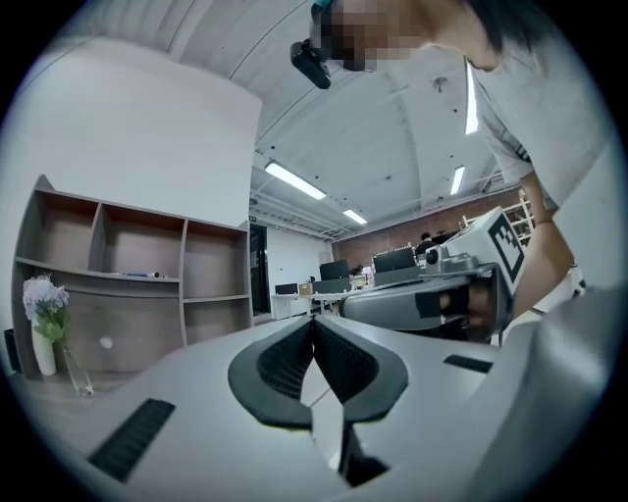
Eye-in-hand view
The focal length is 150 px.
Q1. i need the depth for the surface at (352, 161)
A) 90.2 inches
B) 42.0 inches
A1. A

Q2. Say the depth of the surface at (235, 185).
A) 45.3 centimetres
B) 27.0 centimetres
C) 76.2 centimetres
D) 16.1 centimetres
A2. C

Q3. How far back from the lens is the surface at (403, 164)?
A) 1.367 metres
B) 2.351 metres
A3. B

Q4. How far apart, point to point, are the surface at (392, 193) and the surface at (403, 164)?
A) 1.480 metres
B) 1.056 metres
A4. B

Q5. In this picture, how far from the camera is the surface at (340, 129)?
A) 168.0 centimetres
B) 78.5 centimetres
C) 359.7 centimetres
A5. A

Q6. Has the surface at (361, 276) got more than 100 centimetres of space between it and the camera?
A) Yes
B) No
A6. A

